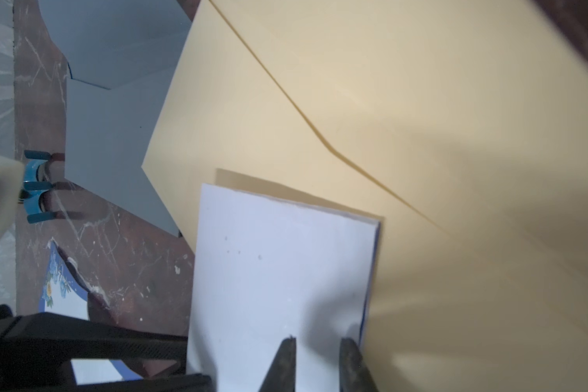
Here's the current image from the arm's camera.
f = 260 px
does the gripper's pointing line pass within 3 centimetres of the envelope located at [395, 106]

no

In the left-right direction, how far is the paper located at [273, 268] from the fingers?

The horizontal offset in the image from the tool tip to the paper located at [273, 268] is 1.8 centimetres to the left.

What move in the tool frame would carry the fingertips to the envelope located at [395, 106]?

The hand-frame displacement from the fingertips to the envelope located at [395, 106] is 2.4 centimetres to the right, 7.5 centimetres up and 2.5 centimetres forward.

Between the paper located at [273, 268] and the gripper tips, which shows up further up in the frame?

In the frame, the paper located at [273, 268] appears further up.

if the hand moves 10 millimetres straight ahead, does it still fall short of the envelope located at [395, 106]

yes

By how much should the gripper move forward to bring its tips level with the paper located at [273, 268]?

To be level with the paper located at [273, 268], the gripper must still advance 2.0 centimetres.

